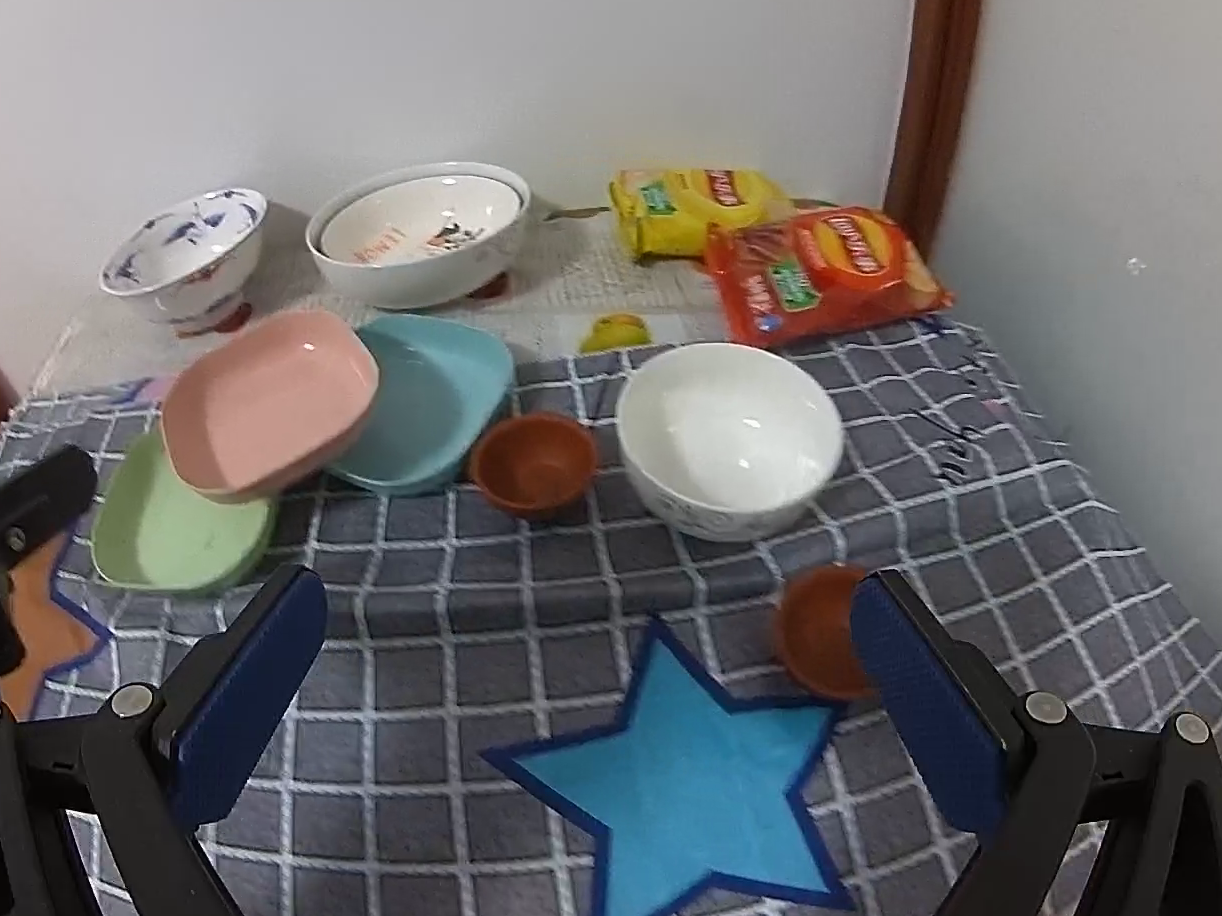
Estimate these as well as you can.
Operator: In the real world, how wide is the white bowl at (729, 438)?
[A] 12.2 cm
[B] 21.5 cm
Robot: A
Operator: Of the white bowl at (729, 438) and the blue plate at (446, 375), which one is farther from the camera?
[A] the blue plate
[B] the white bowl
Robot: A
Operator: Depth estimate for the pink plate at (274, 402), please.
[A] 37.6 cm
[B] 64.0 cm
Robot: A
Operator: Estimate, in the real 3D scene, the distance from the green plate at (163, 537) to the white bowl at (729, 438).
[A] 159.0 cm
[B] 77.3 cm
[C] 37.5 cm
[D] 18.2 cm
Robot: C
